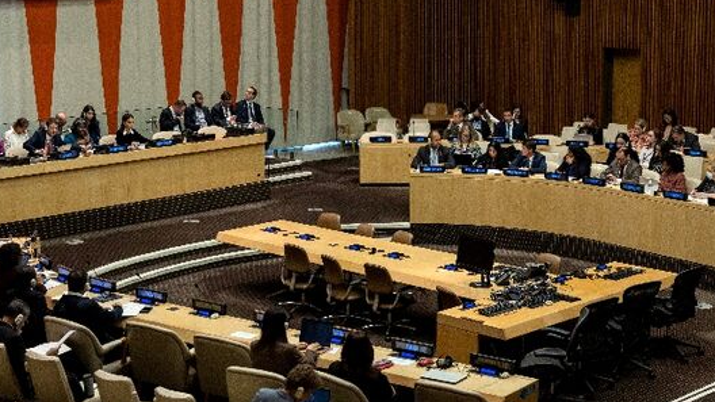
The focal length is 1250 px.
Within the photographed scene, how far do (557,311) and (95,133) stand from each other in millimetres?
8248

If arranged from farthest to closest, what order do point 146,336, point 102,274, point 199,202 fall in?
1. point 199,202
2. point 102,274
3. point 146,336

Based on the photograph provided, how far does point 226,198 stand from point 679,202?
20.0 feet

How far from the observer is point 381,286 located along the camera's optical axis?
11066mm

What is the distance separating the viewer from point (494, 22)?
68.2 feet

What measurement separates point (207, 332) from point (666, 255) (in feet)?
18.8

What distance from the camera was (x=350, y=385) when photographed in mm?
7422

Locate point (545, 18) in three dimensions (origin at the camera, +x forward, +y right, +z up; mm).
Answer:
(20156, 2999, 2931)

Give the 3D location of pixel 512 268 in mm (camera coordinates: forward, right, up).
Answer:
(10812, 1322, -577)

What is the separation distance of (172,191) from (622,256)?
5720 millimetres

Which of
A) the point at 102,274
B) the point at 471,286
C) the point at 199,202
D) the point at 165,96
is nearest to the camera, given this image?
the point at 471,286

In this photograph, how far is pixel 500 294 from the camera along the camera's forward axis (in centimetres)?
1007

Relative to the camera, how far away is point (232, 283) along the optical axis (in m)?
13.1

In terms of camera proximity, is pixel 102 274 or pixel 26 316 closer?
pixel 26 316

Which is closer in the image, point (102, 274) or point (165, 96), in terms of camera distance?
point (102, 274)

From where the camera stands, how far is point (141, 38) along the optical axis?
1879 cm

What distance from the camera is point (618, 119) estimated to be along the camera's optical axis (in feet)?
65.9

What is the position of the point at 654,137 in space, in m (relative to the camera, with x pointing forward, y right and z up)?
(15.20, 3.55, 0.77)

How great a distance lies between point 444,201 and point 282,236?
2942 mm

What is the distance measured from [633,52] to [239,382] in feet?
43.2

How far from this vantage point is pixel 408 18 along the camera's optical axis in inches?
849

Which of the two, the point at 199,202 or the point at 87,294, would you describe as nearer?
the point at 87,294

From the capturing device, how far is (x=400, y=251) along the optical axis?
11.9 m
